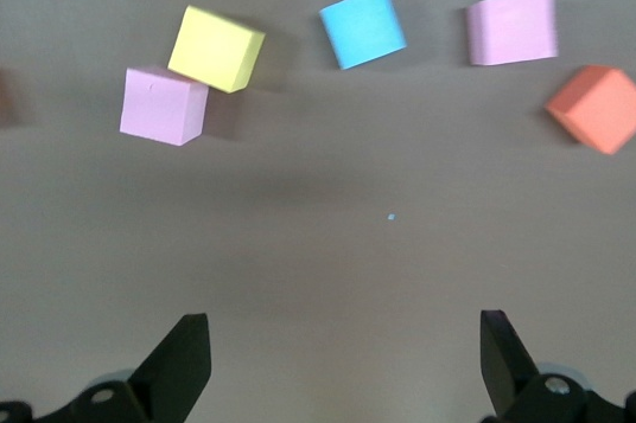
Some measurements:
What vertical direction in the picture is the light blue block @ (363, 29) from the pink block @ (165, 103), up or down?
up
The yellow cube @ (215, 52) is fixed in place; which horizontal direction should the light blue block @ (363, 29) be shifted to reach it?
left
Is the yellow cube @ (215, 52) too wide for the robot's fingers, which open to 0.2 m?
Nope
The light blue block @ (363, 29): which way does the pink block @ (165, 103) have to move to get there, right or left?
right
